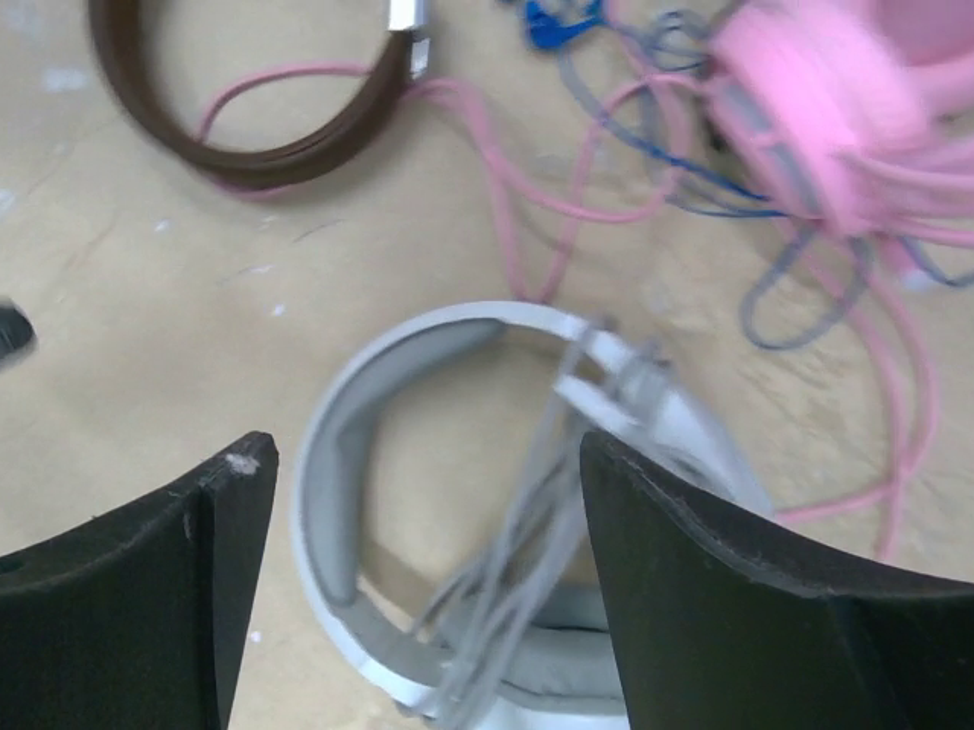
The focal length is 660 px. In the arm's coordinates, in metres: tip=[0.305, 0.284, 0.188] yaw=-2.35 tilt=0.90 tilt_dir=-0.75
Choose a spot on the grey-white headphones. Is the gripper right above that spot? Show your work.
Grey-white headphones: pixel (557, 692)
Spot straight below the gripper: (445, 406)
Gap right in the picture ≈ 0.043 m
Gap up in the picture ≈ -0.100 m
Picture right, in the arm's axes = (cos(yaw), sin(yaw)) = (cos(-2.35), sin(-2.35)) = (-0.703, -0.711)
Picture up, in the arm's axes = (-sin(yaw), cos(yaw)) = (0.711, -0.703)
Move = gap right × picture right + gap up × picture up = 0.043 × (-0.703, -0.711) + (-0.100) × (0.711, -0.703) = (-0.101, 0.040) m
Target = tip + move = (0.305, 0.284) + (-0.101, 0.040) = (0.204, 0.324) m
Length of the move = √((-0.101)² + 0.040²) = 0.109 m
Lined up (within 0.02 m)? 0.109 ≥ 0.02, so no
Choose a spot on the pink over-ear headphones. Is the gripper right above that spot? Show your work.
Pink over-ear headphones: pixel (840, 76)
Spot straight below the gripper: (445, 406)
Gap right in the picture ≈ 0.132 m
Gap up in the picture ≈ 0.114 m
Picture right, in the arm's axes = (cos(yaw), sin(yaw)) = (cos(-2.35), sin(-2.35)) = (-0.703, -0.711)
Picture up, in the arm's axes = (-sin(yaw), cos(yaw)) = (0.711, -0.703)
Move = gap right × picture right + gap up × picture up = 0.132 × (-0.703, -0.711) + 0.114 × (0.711, -0.703) = (-0.012, -0.174) m
Target = tip + move = (0.305, 0.284) + (-0.012, -0.174) = (0.293, 0.110) m
Length of the move = √((-0.012)² + (-0.174)²) = 0.174 m
Lined up (within 0.02 m)? 0.174 ≥ 0.02, so no
